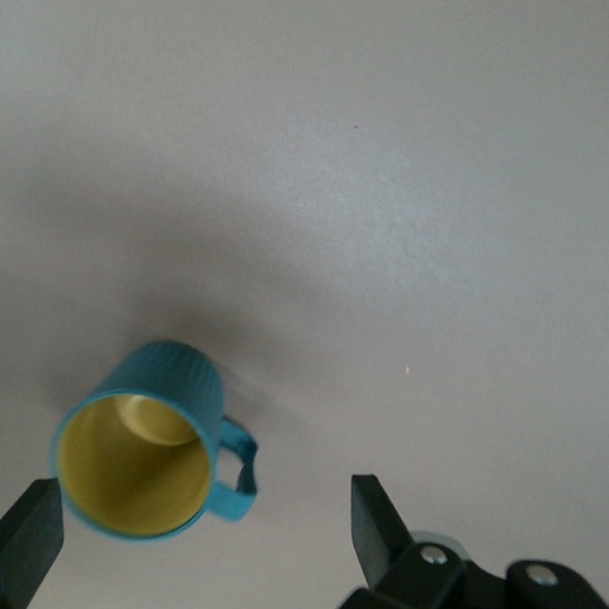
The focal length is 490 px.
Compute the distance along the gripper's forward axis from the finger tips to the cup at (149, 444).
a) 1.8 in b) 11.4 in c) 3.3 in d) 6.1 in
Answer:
d) 6.1 in
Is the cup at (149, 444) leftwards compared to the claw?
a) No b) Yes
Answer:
b) Yes
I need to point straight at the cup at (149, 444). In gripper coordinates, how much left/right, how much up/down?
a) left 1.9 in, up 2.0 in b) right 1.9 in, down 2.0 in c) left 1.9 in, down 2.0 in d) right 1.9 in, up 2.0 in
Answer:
c) left 1.9 in, down 2.0 in
